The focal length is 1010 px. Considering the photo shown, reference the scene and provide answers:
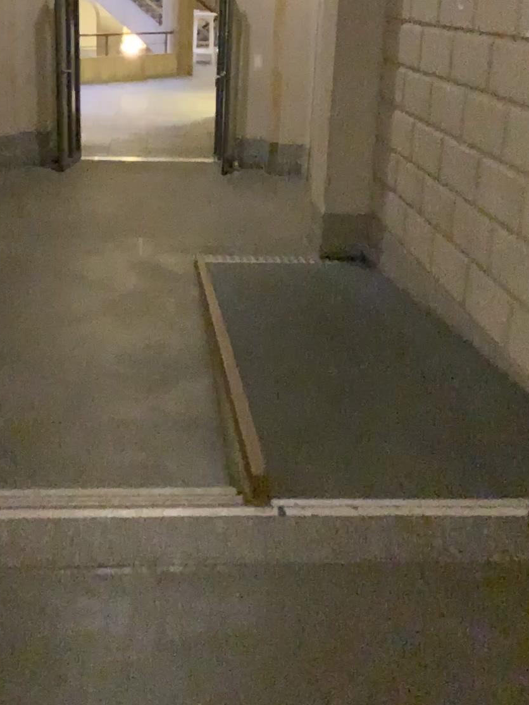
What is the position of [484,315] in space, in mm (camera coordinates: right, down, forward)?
(1036, -179, 4852)

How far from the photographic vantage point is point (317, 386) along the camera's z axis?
4.34 m

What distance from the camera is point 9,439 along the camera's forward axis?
176 inches

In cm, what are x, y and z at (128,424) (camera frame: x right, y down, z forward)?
(-62, 33, 462)

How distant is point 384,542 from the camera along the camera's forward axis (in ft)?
9.94

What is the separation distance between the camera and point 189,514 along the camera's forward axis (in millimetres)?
3122

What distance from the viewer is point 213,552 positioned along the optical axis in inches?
116

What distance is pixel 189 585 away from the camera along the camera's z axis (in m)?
2.79

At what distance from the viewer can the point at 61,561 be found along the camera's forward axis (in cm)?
284

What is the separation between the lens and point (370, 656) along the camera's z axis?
8.37ft

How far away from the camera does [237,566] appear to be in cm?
288
